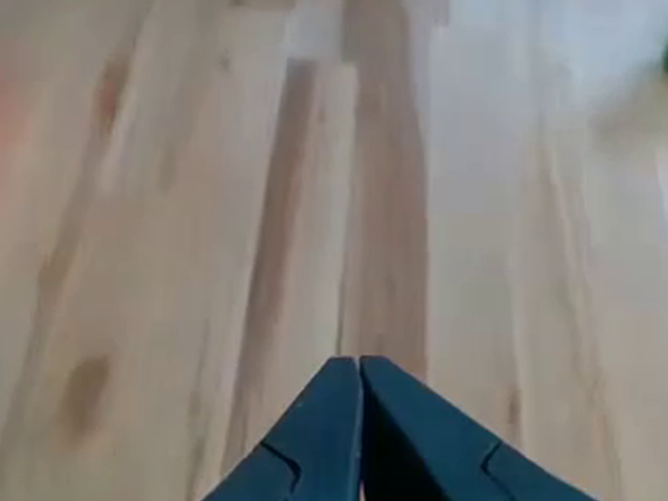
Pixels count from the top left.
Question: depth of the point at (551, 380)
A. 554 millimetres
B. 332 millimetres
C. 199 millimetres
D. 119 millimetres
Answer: B.

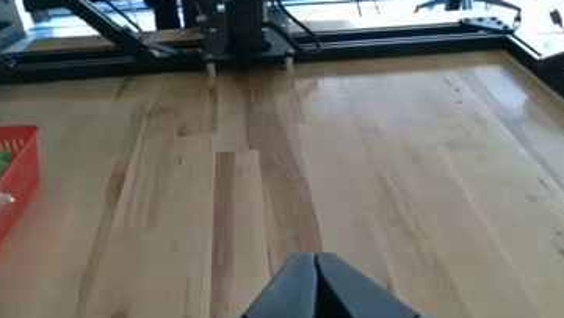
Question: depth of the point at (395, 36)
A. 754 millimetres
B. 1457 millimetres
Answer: A.

